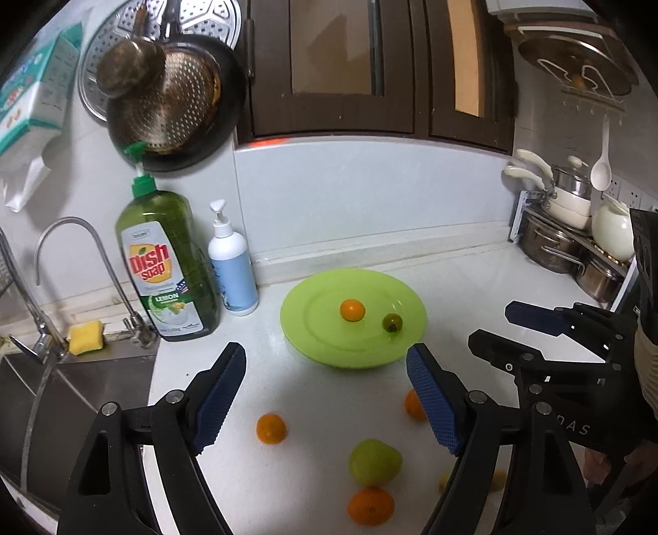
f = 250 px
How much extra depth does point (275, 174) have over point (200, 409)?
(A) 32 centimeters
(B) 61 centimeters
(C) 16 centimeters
(A) 32 centimeters
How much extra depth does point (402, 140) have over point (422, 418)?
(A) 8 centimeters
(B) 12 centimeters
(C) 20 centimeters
(C) 20 centimeters
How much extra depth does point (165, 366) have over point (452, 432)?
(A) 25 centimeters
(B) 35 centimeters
(A) 25 centimeters
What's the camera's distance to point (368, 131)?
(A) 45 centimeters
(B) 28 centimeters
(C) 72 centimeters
(A) 45 centimeters
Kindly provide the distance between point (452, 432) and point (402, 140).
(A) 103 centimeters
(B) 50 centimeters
(B) 50 centimeters
